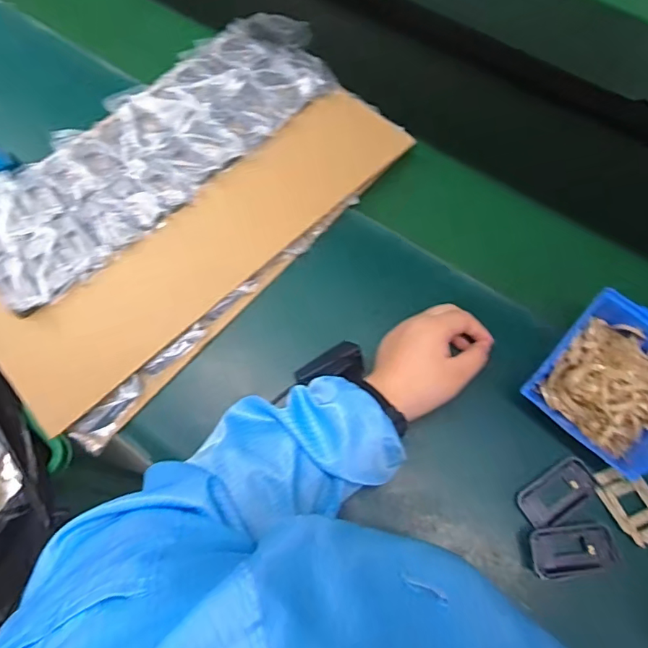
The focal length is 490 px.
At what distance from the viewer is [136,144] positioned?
0.59 m

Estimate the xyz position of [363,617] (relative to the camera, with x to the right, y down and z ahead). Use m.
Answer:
(0.020, 0.151, 0.250)

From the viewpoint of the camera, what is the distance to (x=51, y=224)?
549 millimetres

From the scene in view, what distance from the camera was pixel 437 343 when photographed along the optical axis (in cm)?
45.4

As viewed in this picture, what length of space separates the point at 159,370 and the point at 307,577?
318 millimetres

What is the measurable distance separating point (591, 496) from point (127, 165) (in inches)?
23.96

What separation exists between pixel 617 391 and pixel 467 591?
25.0 cm

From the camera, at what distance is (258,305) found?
0.54 m

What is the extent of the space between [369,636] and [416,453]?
246 mm

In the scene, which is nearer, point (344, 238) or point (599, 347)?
point (599, 347)

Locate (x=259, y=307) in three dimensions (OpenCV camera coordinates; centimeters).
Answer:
(-7.1, -1.9, 53.5)

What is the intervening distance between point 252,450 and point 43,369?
40.5 centimetres

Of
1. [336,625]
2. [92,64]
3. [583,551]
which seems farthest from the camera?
[92,64]

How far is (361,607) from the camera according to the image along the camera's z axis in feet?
0.83

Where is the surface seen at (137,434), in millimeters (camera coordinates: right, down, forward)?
(-189, 112, 494)

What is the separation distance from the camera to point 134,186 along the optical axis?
569 mm

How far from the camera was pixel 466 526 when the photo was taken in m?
0.46

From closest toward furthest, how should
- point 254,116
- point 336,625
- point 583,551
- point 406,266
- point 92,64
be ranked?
point 336,625 < point 583,551 < point 406,266 < point 254,116 < point 92,64

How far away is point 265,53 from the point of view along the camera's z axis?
2.110 feet

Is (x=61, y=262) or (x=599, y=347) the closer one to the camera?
(x=599, y=347)

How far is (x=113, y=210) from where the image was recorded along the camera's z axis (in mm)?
556

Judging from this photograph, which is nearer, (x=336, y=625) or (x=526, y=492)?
(x=336, y=625)
